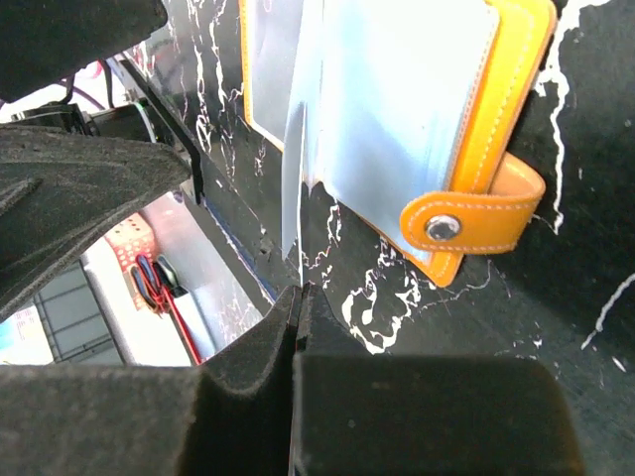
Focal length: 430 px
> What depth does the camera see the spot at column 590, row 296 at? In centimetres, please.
12 centimetres
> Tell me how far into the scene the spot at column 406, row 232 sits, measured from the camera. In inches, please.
5 inches
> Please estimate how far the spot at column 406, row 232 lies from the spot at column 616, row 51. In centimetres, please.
7 centimetres
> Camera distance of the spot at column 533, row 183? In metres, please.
0.12 metres
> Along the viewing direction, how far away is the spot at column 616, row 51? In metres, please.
0.10 metres
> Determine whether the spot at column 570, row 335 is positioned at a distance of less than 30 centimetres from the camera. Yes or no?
Yes
